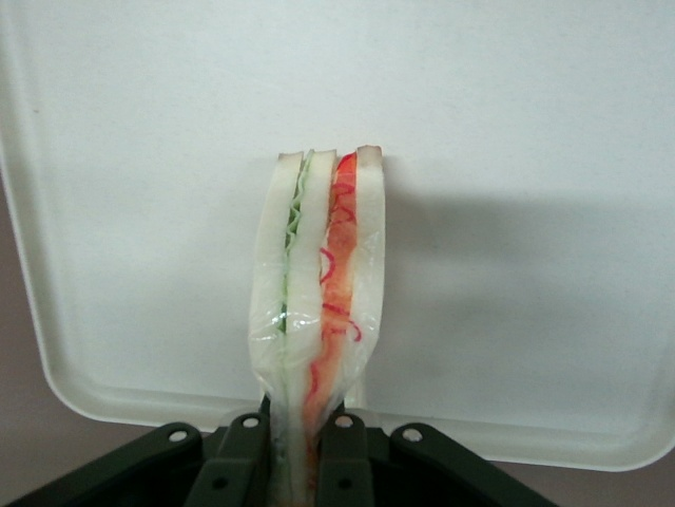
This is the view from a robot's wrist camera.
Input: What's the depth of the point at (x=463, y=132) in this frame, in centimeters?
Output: 19.8 centimeters.
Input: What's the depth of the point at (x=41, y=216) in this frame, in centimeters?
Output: 22.8 centimeters.
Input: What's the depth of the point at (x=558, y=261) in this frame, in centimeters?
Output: 21.5 centimeters.
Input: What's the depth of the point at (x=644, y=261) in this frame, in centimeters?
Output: 21.2 centimeters.
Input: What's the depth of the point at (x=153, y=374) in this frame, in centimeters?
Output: 25.9 centimeters.
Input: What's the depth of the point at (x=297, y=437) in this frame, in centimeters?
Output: 12.0 centimeters.
